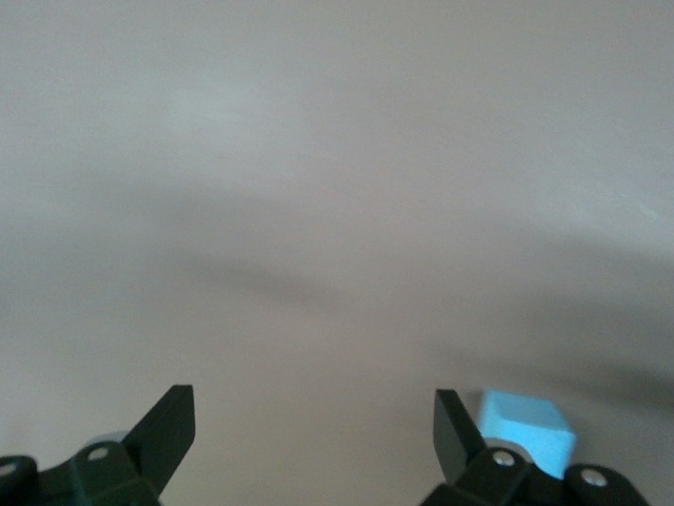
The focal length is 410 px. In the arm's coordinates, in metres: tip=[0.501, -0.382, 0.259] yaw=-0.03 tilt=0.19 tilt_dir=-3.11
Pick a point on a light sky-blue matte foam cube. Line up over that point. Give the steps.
Light sky-blue matte foam cube: pixel (530, 422)
Where the gripper would land: (377, 293)
Error right in the picture ~ 0.133 m
Error up in the picture ~ -0.097 m
Picture right, in the arm's axes = (cos(yaw), sin(yaw)) = (cos(-0.03), sin(-0.03)) = (1.000, -0.030)
Picture up, in the arm's axes = (-sin(yaw), cos(yaw)) = (0.030, 1.000)
Move = error right * picture right + error up * picture up = 0.133 * (1.000, -0.030) + (-0.097) * (0.030, 1.000) = (0.130, -0.101) m
New position = tip + move = (0.501, -0.382) + (0.130, -0.101) = (0.631, -0.483) m
Distance to move = sqrt(0.130**2 + (-0.101)**2) = 0.165 m
Already lined up (within 0.02 m)? 0.165 >= 0.02, so no
